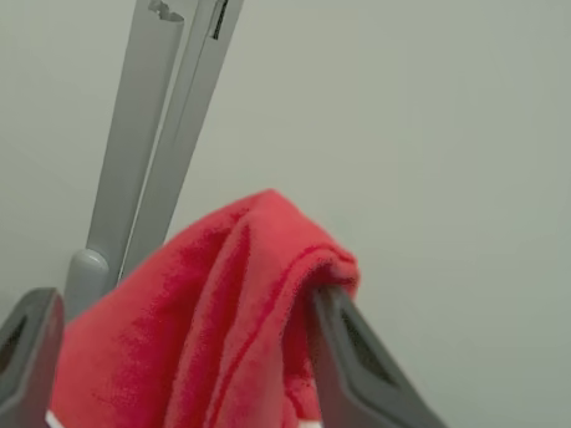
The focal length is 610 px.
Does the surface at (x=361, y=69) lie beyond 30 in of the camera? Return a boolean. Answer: false
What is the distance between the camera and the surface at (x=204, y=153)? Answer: 48.5 cm
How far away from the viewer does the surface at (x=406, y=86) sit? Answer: 44.7 cm
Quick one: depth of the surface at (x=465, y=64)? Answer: 43.6 cm
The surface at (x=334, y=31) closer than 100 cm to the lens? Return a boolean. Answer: true
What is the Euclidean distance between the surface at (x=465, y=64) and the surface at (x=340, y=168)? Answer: 10.7 cm
